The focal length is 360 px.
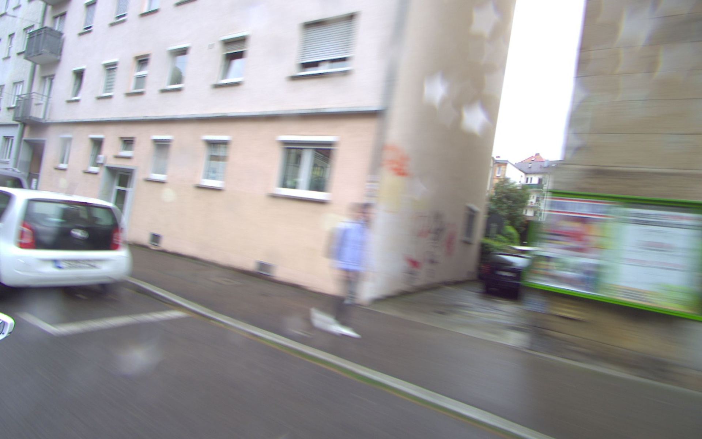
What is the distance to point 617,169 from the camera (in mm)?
5076

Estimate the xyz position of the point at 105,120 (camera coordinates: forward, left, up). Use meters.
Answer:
(12.84, 8.80, 3.72)

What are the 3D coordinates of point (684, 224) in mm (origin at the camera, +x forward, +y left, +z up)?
(4560, -4204, 57)

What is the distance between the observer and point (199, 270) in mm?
8462

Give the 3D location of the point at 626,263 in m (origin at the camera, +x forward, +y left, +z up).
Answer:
(4.82, -3.66, -0.44)

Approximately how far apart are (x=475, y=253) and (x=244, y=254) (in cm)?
979

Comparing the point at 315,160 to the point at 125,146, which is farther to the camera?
the point at 125,146

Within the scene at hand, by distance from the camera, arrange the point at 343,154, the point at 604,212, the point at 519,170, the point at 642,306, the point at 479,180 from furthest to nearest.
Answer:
the point at 519,170
the point at 479,180
the point at 343,154
the point at 604,212
the point at 642,306

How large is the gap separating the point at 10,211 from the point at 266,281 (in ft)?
14.8

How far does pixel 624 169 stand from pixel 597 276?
58.8 inches

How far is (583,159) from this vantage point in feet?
17.5

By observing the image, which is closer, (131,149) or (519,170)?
(131,149)

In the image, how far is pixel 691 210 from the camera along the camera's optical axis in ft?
15.0

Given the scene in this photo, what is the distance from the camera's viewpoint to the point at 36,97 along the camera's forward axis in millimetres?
16824

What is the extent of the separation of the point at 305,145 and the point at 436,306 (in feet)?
15.3

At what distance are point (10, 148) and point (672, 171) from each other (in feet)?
84.3

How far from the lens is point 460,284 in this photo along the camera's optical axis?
1319 centimetres

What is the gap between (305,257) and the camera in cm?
786

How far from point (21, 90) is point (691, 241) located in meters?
26.0

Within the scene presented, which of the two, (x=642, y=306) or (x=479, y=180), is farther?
(x=479, y=180)

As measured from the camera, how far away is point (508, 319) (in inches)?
315

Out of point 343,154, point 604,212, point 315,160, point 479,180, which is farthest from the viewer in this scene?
point 479,180

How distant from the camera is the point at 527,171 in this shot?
67770 millimetres
